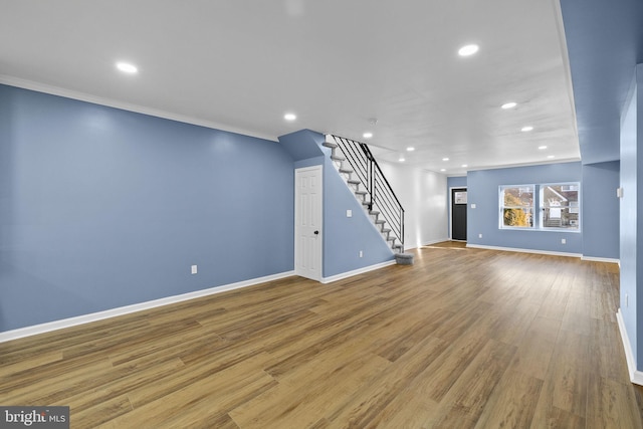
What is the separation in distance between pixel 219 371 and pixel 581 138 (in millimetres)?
6010

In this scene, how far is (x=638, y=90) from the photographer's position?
6.90 ft

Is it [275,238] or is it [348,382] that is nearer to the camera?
[348,382]

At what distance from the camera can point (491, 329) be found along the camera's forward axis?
3082 millimetres

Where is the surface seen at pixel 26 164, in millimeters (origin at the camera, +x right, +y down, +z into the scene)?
(-3187, -543, 2947)

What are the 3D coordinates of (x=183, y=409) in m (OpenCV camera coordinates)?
(-0.94, 1.33, 1.86)

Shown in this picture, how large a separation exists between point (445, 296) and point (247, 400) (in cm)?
330

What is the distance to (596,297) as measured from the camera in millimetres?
4109

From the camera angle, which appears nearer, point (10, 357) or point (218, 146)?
point (10, 357)

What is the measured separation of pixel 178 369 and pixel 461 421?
2.20 meters

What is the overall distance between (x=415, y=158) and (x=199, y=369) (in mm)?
6770

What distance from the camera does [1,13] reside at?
1.91m

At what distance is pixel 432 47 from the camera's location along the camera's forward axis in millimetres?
2287

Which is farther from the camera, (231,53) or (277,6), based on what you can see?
(231,53)

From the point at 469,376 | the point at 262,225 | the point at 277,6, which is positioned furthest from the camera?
the point at 262,225

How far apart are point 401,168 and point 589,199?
15.3 feet

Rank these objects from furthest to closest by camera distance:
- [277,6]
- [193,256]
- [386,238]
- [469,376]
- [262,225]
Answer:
[386,238]
[262,225]
[193,256]
[469,376]
[277,6]

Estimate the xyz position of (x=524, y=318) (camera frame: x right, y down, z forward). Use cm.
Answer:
(250, 128, 335)

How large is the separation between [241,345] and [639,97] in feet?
13.1

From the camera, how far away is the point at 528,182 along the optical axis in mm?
8031

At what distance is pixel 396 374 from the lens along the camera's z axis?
7.36 ft

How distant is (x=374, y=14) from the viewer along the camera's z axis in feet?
6.26

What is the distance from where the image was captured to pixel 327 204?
502cm
